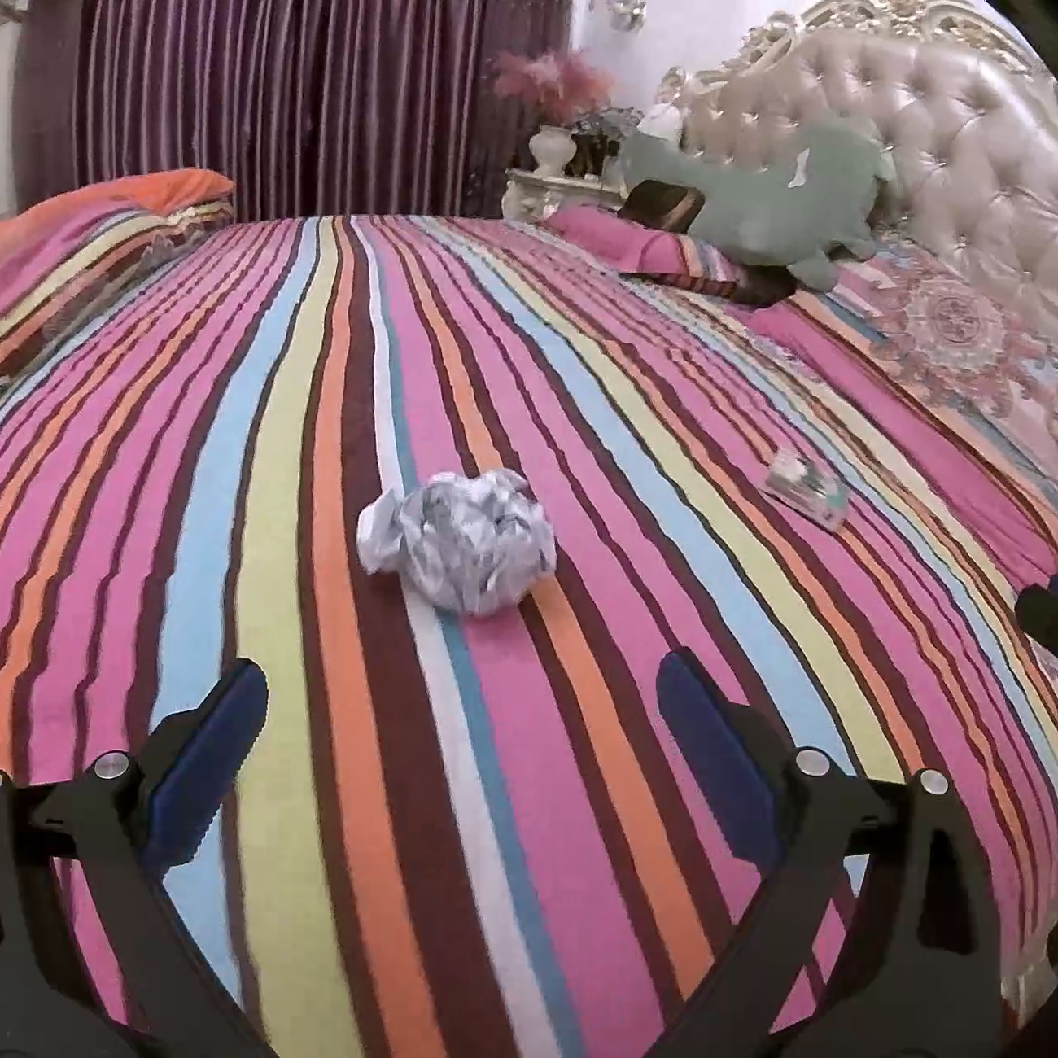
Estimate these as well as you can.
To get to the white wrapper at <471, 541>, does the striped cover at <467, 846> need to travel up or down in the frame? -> Up
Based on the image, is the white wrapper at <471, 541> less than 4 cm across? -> No
